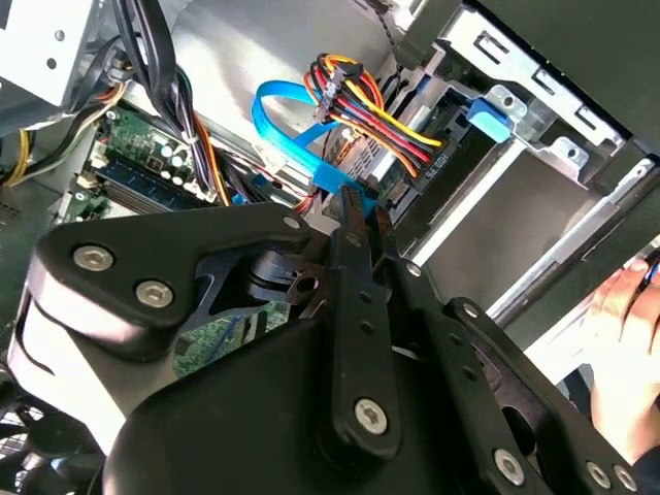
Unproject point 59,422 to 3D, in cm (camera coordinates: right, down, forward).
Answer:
(-20.6, 13.7, 30.9)

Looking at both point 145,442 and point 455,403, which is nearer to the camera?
point 145,442

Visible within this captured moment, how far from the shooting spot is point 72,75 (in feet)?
0.46

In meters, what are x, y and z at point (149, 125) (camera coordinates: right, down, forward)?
(-0.129, -0.085, 0.291)

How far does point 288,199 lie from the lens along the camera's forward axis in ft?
0.99

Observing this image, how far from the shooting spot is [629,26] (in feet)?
0.41

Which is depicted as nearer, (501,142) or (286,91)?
(501,142)

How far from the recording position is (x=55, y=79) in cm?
13.8

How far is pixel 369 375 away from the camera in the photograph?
0.242ft

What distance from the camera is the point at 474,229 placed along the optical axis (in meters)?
0.27

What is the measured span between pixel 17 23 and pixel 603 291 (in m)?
0.45

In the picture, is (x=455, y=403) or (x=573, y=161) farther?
(x=573, y=161)

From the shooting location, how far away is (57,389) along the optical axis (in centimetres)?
7.5

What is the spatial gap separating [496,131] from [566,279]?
71 mm

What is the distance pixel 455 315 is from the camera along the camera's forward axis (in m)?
0.12

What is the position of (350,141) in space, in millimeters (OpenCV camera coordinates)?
(12, -59, 238)

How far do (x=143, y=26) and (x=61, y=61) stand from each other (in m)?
0.04

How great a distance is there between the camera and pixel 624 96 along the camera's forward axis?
0.14 metres

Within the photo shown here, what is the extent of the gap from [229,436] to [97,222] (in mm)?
50

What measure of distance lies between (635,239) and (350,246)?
0.12 metres

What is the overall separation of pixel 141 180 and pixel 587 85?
0.898 feet

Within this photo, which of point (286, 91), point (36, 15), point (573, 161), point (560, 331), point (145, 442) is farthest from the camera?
point (560, 331)

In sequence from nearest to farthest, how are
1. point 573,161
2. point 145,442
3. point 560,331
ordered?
point 145,442 → point 573,161 → point 560,331
